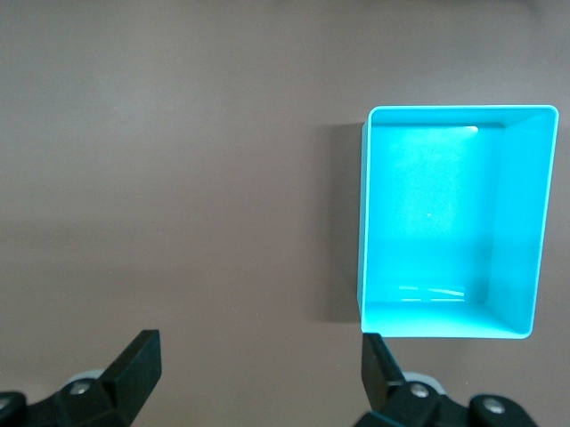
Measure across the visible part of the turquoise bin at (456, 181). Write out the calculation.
True size ≈ 32.1 cm
Edge pixels: (453, 337), (460, 105)
Apparent size = √((460 − 453)² + (337 − 105)²) = 232 px
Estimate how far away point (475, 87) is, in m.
0.53
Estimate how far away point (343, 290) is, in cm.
58.7
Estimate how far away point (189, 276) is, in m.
0.59
